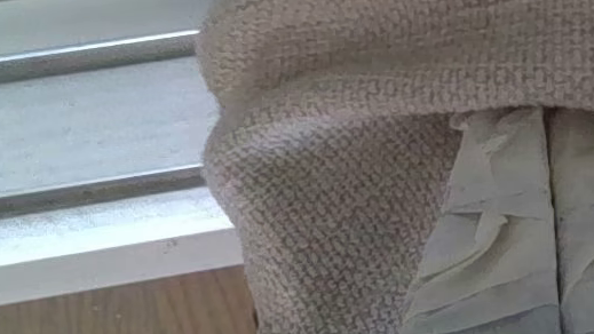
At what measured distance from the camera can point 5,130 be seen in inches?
10.15

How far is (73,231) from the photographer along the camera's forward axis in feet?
0.869

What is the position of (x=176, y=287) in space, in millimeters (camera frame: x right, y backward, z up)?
(-47, -329, -49)

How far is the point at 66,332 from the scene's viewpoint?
331 mm

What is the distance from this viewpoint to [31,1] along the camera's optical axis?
9.76 inches

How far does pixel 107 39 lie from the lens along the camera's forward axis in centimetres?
25.0

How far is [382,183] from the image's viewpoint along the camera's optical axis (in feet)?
0.445

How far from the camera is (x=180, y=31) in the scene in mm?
248

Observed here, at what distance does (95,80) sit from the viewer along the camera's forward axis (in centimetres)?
25.3

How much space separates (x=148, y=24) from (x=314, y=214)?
0.131 metres

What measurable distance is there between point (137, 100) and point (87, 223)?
4.4 centimetres

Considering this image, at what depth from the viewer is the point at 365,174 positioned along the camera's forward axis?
136 millimetres

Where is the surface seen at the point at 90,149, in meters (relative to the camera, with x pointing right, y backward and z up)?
(-0.063, -0.258, 0.006)

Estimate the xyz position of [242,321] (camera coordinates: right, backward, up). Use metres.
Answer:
(-0.021, -0.330, -0.065)
